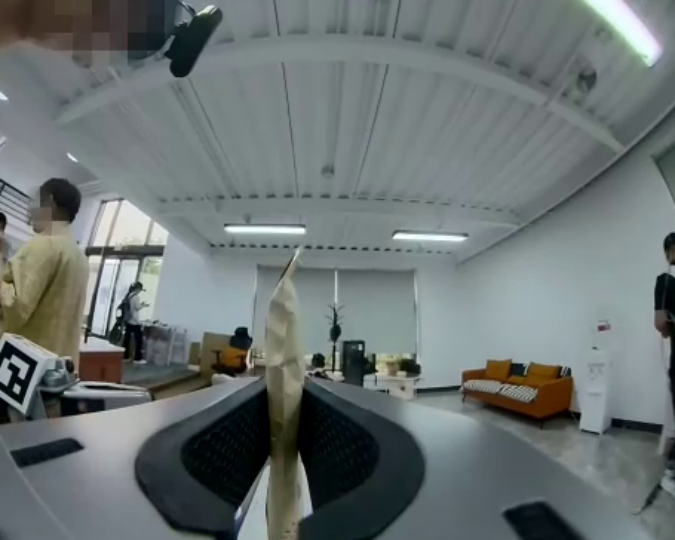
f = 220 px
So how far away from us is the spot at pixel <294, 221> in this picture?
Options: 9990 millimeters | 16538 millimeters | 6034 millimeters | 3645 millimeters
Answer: 3645 millimeters
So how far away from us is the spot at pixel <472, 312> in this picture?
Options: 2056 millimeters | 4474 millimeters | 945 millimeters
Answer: 4474 millimeters
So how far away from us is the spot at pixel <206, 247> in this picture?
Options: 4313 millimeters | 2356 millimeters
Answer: 4313 millimeters
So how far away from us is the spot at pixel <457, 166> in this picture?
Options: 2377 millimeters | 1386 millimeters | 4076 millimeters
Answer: 2377 millimeters
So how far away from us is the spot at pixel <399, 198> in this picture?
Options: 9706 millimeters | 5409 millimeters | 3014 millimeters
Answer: 3014 millimeters
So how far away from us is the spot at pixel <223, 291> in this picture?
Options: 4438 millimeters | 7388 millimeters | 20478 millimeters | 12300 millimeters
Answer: 4438 millimeters
